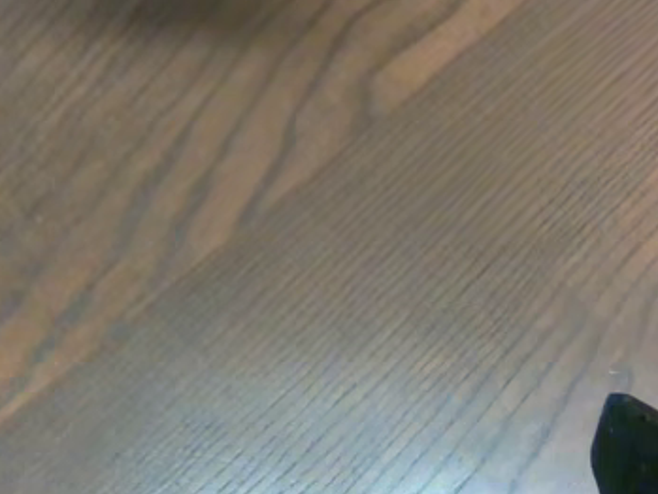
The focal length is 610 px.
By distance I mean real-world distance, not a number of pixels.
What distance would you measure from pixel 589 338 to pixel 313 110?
164mm

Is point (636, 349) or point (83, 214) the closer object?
point (83, 214)

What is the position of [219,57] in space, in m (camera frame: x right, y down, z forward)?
(-0.051, -0.087, 0.275)

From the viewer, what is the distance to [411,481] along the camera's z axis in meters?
0.284

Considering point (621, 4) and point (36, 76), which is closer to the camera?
point (36, 76)

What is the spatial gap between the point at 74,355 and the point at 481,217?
195 millimetres

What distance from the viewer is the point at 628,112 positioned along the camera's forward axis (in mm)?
290

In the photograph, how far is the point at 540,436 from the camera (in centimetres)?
28.8

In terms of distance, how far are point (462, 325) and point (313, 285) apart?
7.0 cm

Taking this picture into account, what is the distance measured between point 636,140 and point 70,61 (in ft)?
0.868

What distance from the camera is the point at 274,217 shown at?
27.8 cm

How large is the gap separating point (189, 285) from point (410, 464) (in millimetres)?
128

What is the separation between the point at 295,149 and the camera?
278 mm

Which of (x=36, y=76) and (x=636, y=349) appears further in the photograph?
(x=636, y=349)

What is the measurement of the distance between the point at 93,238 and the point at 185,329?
0.192ft

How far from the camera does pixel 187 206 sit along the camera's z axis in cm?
27.5

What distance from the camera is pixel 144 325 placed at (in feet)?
0.897

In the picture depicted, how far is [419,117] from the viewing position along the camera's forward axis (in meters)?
0.283

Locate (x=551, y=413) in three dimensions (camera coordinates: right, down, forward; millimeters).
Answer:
(101, 76, 289)

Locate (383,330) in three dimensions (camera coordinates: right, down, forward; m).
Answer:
(0.024, 0.038, 0.282)

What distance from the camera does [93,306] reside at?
10.69 inches
